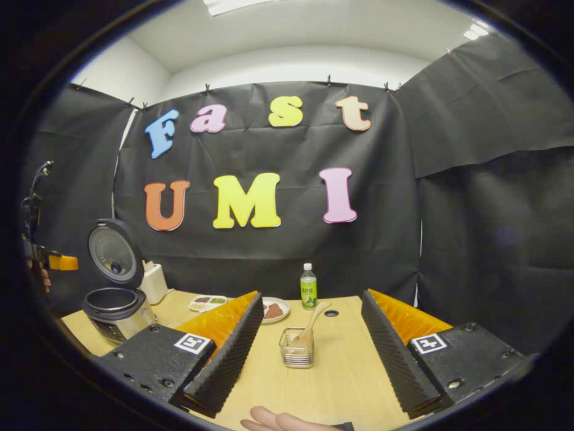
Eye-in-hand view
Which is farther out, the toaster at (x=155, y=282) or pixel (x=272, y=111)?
pixel (x=272, y=111)
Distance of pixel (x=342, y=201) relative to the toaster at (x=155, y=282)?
99cm
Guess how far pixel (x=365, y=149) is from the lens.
94cm
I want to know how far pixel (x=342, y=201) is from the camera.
94cm
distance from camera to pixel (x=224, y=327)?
9cm
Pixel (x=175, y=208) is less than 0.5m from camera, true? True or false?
false
